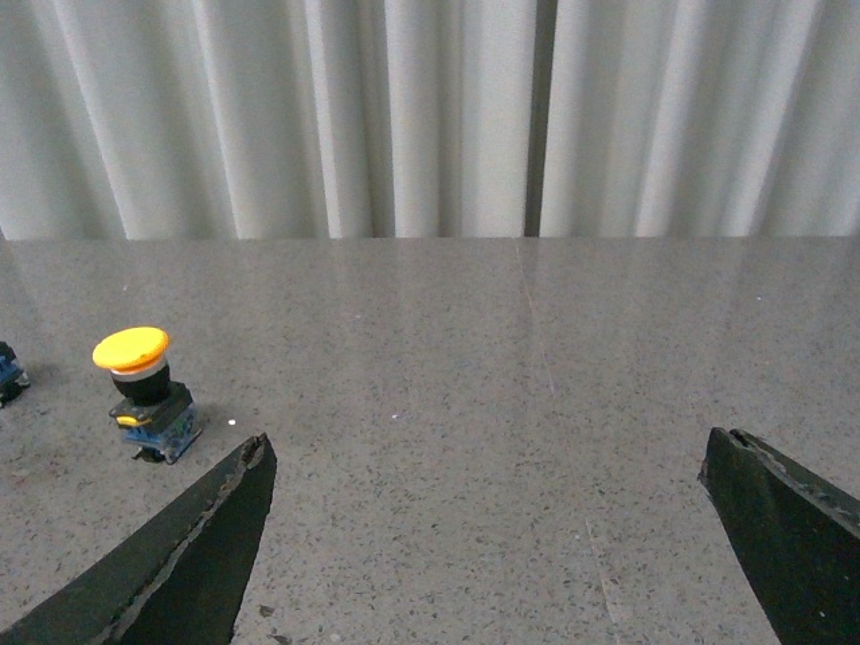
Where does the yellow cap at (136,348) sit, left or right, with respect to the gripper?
left
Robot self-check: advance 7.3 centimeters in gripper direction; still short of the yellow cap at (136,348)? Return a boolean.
true
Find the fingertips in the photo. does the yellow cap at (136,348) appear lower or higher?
higher
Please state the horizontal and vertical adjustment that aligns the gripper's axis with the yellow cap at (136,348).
left 16.9 centimeters; down 8.5 centimeters
